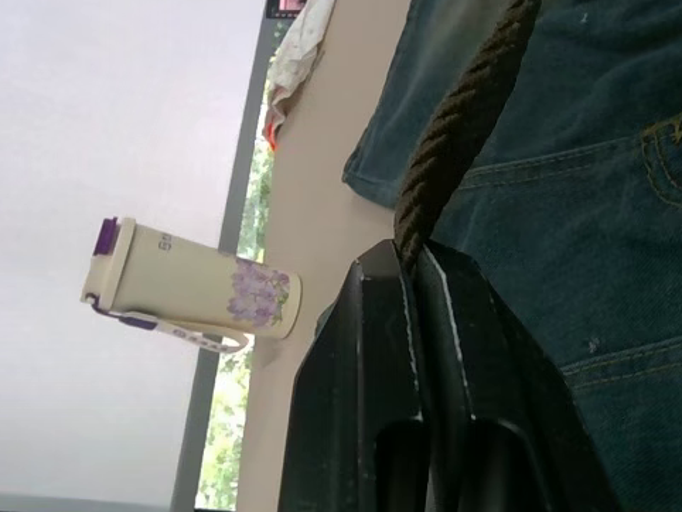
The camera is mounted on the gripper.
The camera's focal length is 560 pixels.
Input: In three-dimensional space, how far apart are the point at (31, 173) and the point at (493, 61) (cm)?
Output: 82.4 centimetres
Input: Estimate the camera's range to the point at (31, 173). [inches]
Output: 30.5 inches
